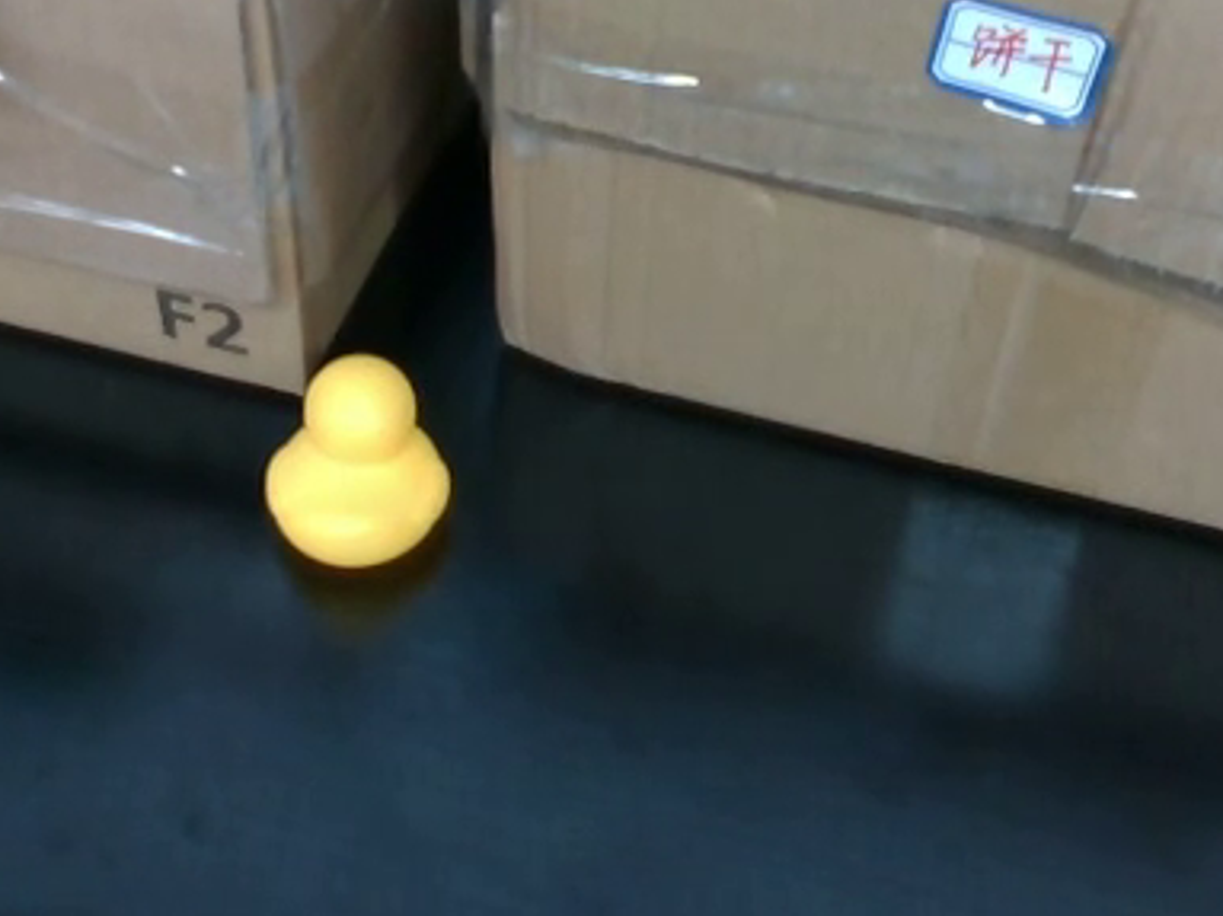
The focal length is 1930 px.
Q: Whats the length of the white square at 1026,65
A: 38 millimetres.
